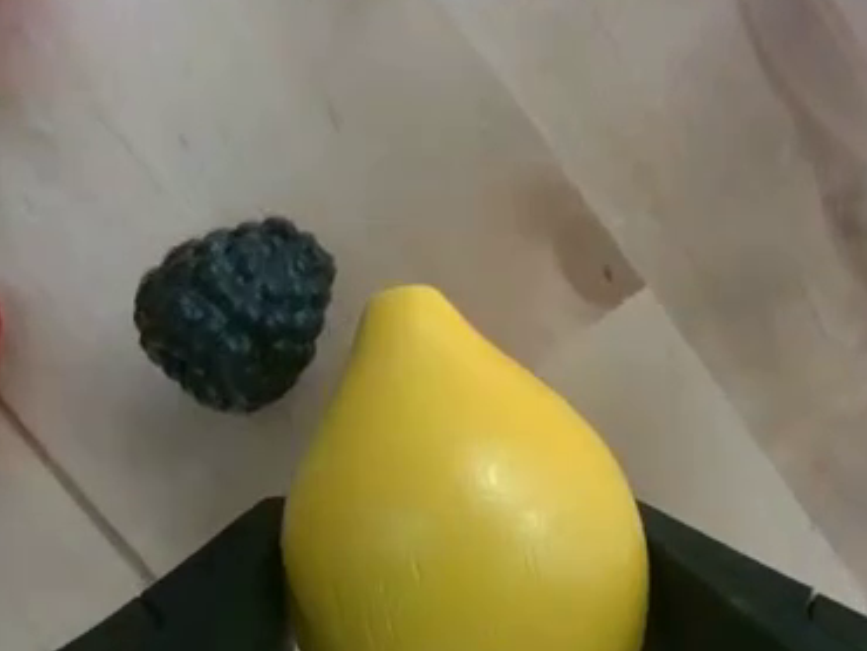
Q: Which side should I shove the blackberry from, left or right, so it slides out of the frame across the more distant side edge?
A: left
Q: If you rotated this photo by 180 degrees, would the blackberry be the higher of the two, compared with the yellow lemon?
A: no
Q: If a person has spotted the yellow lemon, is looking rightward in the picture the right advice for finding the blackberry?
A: no
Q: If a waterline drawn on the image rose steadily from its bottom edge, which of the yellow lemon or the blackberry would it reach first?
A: the yellow lemon
